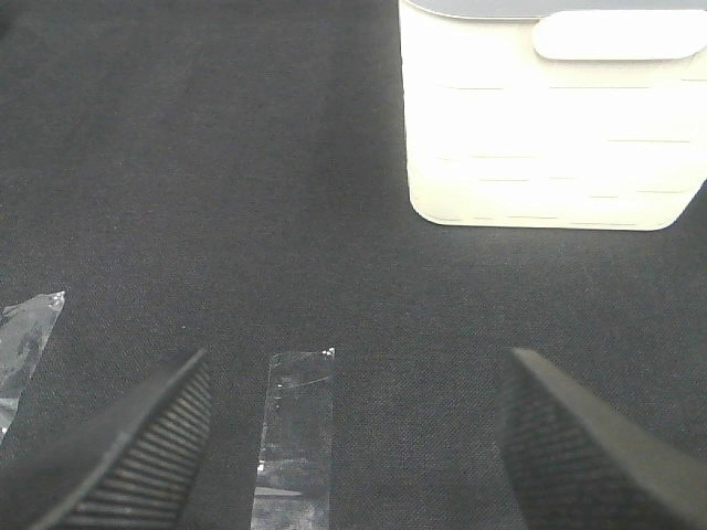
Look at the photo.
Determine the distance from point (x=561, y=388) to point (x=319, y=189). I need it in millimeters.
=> 382 millimeters
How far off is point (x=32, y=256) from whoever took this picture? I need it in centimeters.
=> 43.4 centimeters
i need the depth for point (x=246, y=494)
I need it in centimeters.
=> 32.0 centimeters
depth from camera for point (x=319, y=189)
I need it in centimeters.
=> 46.7 centimeters
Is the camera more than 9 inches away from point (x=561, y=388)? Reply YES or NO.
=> NO
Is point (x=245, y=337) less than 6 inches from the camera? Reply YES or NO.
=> NO
